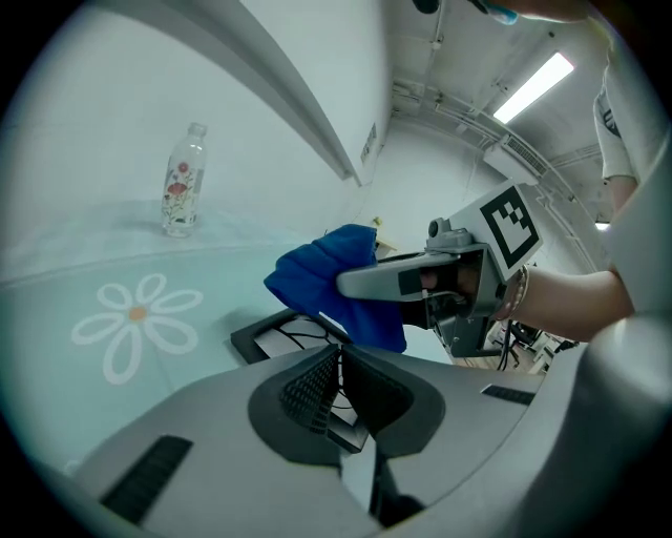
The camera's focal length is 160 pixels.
| depth to pixel (280, 220) | 1.2 m |
| nearer to lens (pixel (355, 250) / pixel (386, 129)) | Pixel (355, 250) |
| range pixel (328, 343) to pixel (314, 186) | 1.6 m |
